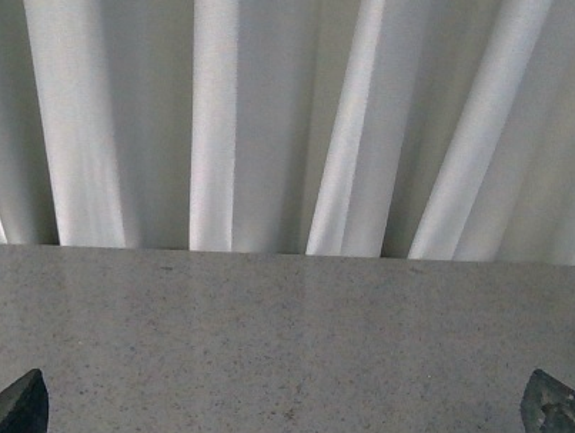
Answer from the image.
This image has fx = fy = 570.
(1) farther from camera: pixel (241, 426) or pixel (424, 133)?
Solution: pixel (424, 133)
(2) Compared with pixel (535, 426), is pixel (243, 197) farther from the camera? Return a boolean.
Solution: true
(3) Depth reading at pixel (174, 215), in meters? A rough figure will do.
Solution: around 0.67 metres
(4) Order pixel (203, 336) and pixel (106, 425) by distance to the camera: which is closest?
Solution: pixel (106, 425)
(5) What's the straight distance from pixel (174, 215) over to pixel (424, 133), in meters? A rough figure will do.
Solution: around 0.29 metres
(6) Not the pixel distance, the real one: how far is pixel (203, 336) from pixel (243, 197), in meters? A rough figure will do.
Solution: around 0.18 metres
